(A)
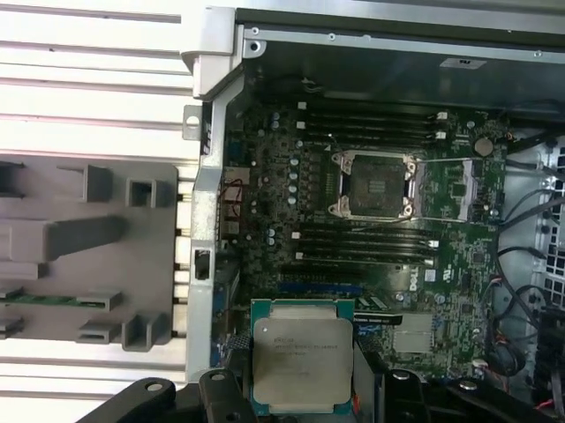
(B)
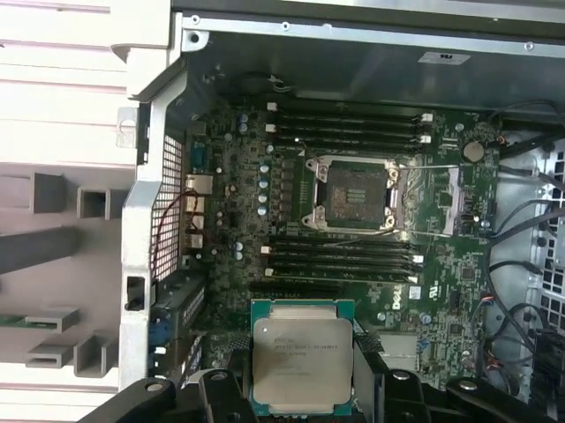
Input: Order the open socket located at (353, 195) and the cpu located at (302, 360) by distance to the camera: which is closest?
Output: The cpu.
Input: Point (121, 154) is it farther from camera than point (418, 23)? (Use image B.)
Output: Yes.
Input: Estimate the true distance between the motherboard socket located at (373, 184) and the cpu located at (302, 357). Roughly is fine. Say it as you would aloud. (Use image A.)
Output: Two hundred seventy-one millimetres.
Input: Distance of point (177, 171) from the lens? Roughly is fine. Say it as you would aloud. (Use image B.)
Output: Two hundred ninety-five millimetres.
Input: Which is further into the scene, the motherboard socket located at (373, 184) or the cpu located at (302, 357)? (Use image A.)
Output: The motherboard socket.
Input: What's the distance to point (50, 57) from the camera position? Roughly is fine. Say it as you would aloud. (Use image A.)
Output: Three hundred eighty-four millimetres.
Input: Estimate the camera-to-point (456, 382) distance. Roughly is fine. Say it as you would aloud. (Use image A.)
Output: One hundred four millimetres.
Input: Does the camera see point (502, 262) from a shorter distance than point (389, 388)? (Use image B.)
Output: No.
